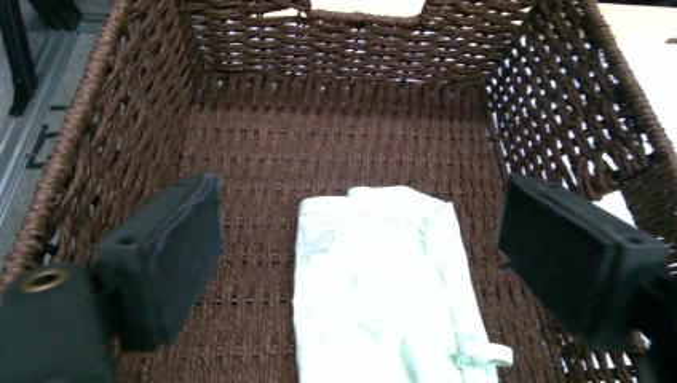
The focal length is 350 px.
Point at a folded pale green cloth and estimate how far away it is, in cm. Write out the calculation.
Pixel: (384, 288)
Edge pixels: (294, 284), (471, 284)
Apparent size = 471 - 294 = 177 px
Physical size ~ 11.0 cm
Depth = focal length * physical size / apparent size = 350 * 11.0 / 177 = 21.8 cm
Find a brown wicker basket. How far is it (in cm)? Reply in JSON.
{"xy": [136, 130], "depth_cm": 17.6}
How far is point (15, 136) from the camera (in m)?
1.023
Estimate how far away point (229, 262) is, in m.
0.228
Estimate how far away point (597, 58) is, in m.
0.197
